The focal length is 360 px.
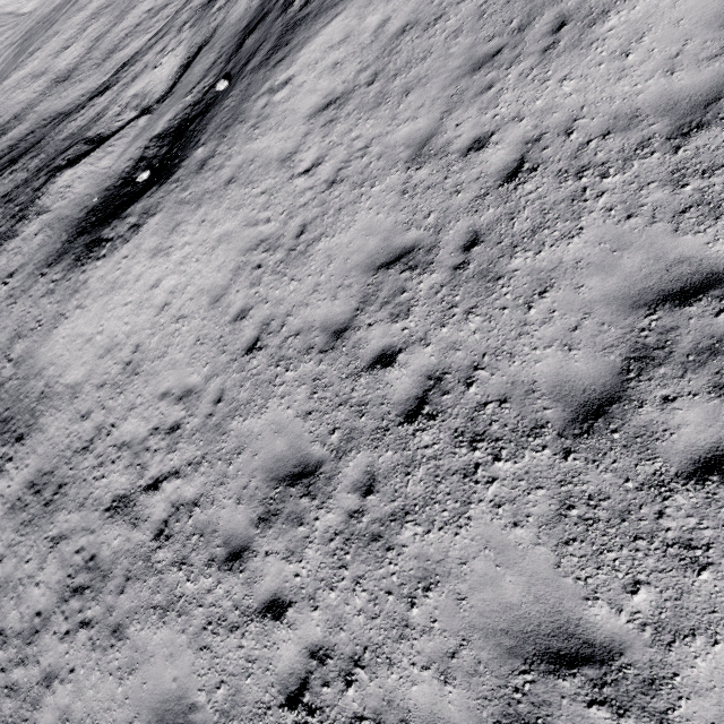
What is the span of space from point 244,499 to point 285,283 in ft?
14.7

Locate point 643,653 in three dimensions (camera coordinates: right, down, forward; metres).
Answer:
(2.62, 2.72, 3.38)

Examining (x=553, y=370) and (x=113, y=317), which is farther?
(x=113, y=317)

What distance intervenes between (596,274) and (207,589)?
7761 mm

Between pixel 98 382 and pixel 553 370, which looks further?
pixel 98 382

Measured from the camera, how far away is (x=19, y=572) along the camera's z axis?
888 centimetres

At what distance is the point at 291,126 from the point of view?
9.98 m

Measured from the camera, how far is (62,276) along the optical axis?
14.3m

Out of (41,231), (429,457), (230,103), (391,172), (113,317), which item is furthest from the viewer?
(41,231)

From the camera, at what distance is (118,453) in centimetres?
889

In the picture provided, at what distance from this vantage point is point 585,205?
5.03m

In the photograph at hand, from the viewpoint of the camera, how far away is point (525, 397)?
464cm

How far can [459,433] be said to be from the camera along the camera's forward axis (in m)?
4.91

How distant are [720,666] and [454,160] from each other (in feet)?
24.0

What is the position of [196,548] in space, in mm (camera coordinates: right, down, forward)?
(-3054, 3430, 6672)

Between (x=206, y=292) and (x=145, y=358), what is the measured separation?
8.17 ft

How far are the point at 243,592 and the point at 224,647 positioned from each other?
0.83 metres

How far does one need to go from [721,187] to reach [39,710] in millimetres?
13960

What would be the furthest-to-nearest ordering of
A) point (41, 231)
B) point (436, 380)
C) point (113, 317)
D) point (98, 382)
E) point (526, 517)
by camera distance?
point (41, 231)
point (113, 317)
point (98, 382)
point (436, 380)
point (526, 517)

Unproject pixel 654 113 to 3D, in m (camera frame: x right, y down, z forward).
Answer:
(3.99, -3.38, 4.93)

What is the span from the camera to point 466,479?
467cm

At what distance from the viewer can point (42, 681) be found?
7.27 metres

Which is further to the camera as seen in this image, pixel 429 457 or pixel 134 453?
pixel 134 453
